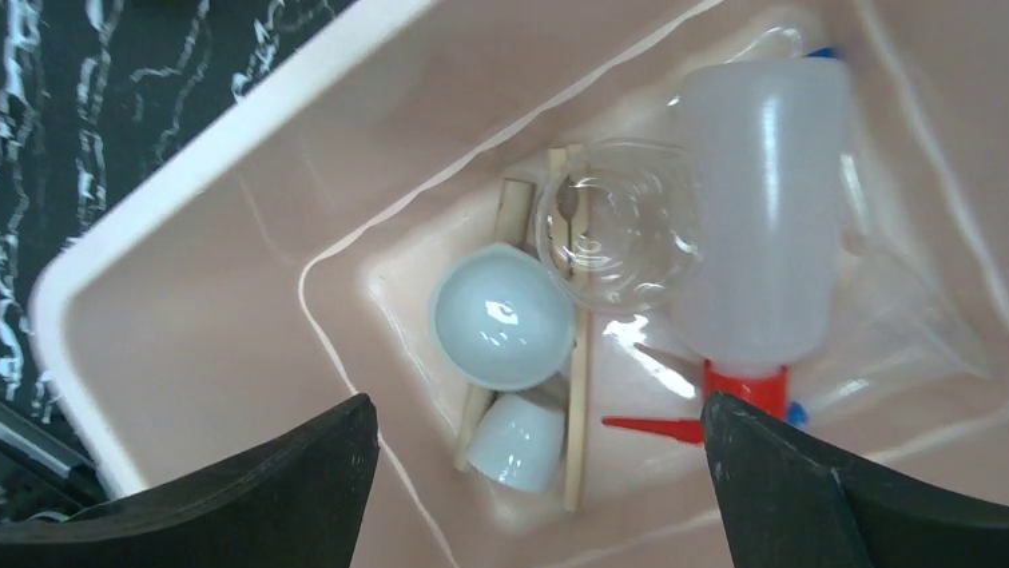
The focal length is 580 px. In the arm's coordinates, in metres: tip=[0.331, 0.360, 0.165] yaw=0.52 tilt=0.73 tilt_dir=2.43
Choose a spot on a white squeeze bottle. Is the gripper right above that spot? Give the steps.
White squeeze bottle: at (762, 110)
Spot straight below the gripper: (609, 312)
Error right in the picture ≈ 0.060 m
Error up in the picture ≈ 0.081 m
Picture right, in the arm's axes = (cos(yaw), sin(yaw)) = (cos(0.52), sin(0.52)) = (0.868, 0.497)
Picture up, in the arm's axes = (-sin(yaw), cos(yaw)) = (-0.497, 0.868)
Move = error right × picture right + error up × picture up = 0.060 × (0.868, 0.497) + 0.081 × (-0.497, 0.868) = (0.012, 0.100) m
Target = tip + move = (0.331, 0.360) + (0.012, 0.100) = (0.343, 0.460) m
Distance to move = √(0.012² + 0.100²) = 0.101 m
Lined up (within 0.02 m)? 0.101 ≥ 0.02, so no
